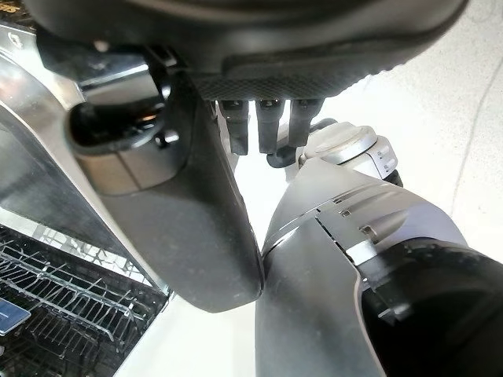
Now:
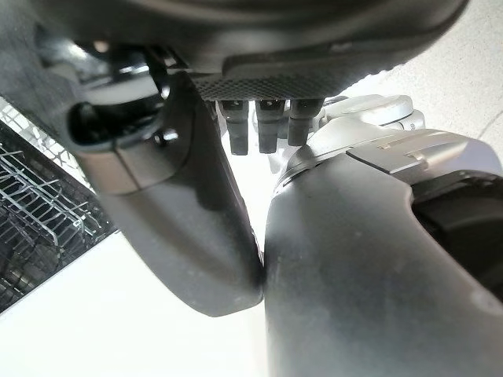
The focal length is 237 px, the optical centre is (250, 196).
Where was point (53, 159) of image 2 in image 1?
[93, 260]
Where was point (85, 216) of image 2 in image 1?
[132, 304]
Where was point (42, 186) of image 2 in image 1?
[89, 289]
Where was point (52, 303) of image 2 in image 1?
out of view
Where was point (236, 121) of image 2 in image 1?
on the gripper
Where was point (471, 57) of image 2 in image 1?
hidden
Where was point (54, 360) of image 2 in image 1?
out of view
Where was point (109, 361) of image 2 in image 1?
out of view
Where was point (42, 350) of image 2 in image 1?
out of view
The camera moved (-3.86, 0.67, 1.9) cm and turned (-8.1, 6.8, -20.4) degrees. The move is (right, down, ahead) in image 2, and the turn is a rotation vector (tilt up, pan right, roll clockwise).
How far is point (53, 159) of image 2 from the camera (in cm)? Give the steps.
Same point in image 1: (93, 260)
Lens distortion: small
Without the rotation = (93, 260) rotated by (8.1, -6.8, 20.4) degrees = (44, 162)
Disparity in x = 44 - 53 = -9 px, too small to triangulate
Depth ~ 59.1 cm
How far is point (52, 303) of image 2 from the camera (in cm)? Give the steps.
Same point in image 1: out of view, so can't triangulate
Depth ~ 30.1 cm
